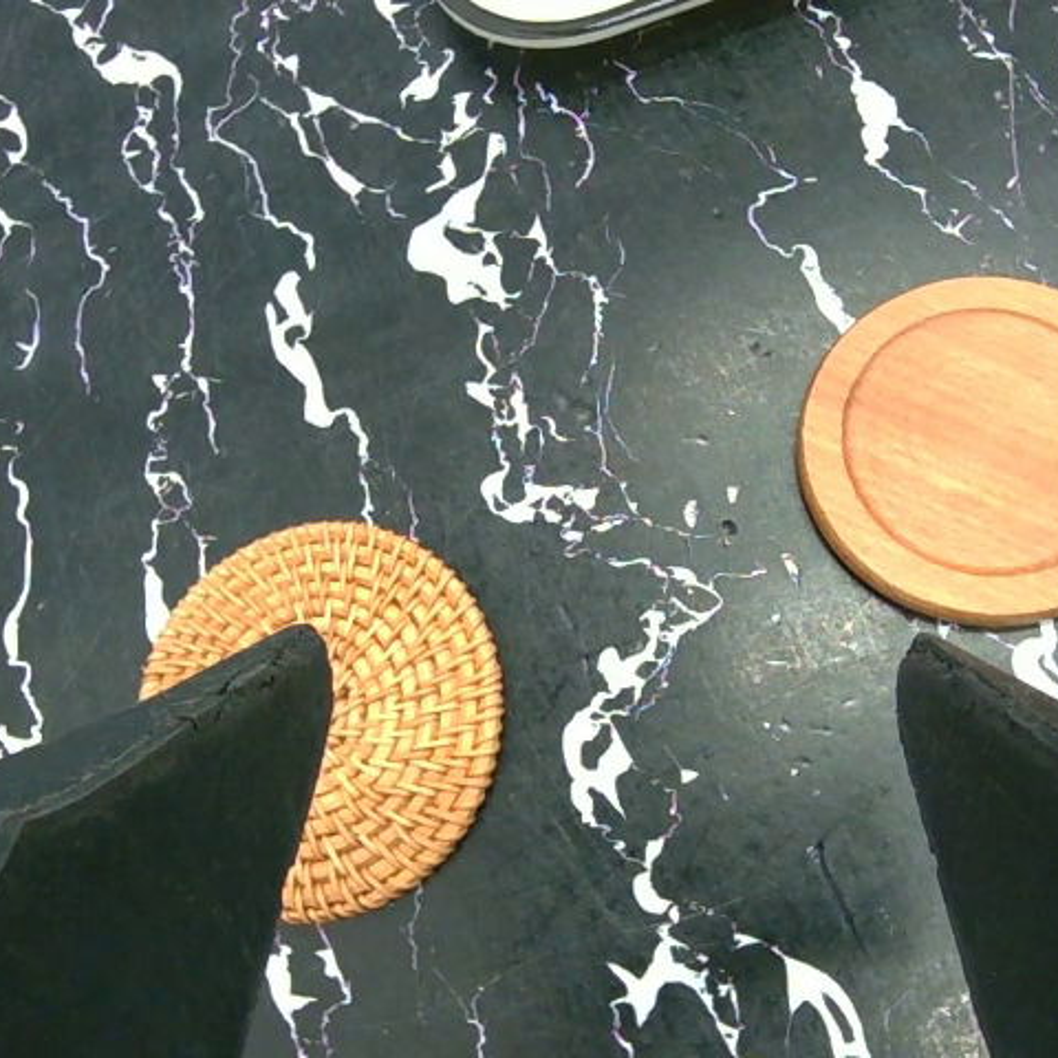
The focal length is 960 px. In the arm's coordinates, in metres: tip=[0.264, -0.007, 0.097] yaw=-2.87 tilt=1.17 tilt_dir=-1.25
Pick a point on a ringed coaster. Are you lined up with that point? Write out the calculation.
Ringed coaster: pixel (990, 446)
Where the gripper would land, going straight down: (660, 713)
Offset right in the picture ≈ 0.082 m
Offset up in the picture ≈ 0.062 m
Picture right, in the arm's axes = (cos(yaw), sin(yaw)) = (cos(-2.87), sin(-2.87)) = (-0.963, -0.268)
Picture up, in the arm's axes = (-sin(yaw), cos(yaw)) = (0.268, -0.963)
Move = offset right × picture right + offset up × picture up = 0.082 × (-0.963, -0.268) + 0.062 × (0.268, -0.963) = (-0.062, -0.082) m
Target = tip + move = (0.264, -0.007) + (-0.062, -0.082) = (0.202, -0.089) m
Distance to move = √((-0.062)² + (-0.082)²) = 0.103 m
Lined up (within 0.02 m)? 0.103 ≥ 0.02, so no
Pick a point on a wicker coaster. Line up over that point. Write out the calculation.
Wicker coaster: pixel (342, 578)
Where the gripper would land, going straight down: (660, 713)
Offset right in the picture ≈ -0.081 m
Offset up in the picture ≈ 0.035 m
Picture right, in the arm's axes = (cos(yaw), sin(yaw)) = (cos(-2.87), sin(-2.87)) = (-0.963, -0.268)
Picture up, in the arm's axes = (-sin(yaw), cos(yaw)) = (0.268, -0.963)
Move = offset right × picture right + offset up × picture up = -0.081 × (-0.963, -0.268) + 0.035 × (0.268, -0.963) = (0.087, -0.012) m
Target = tip + move = (0.264, -0.007) + (0.087, -0.012) = (0.351, -0.019) m
Distance to move = √(0.087² + (-0.012)²) = 0.088 m
Lined up before moving (within 0.02 m)? 0.088 ≥ 0.02, so no
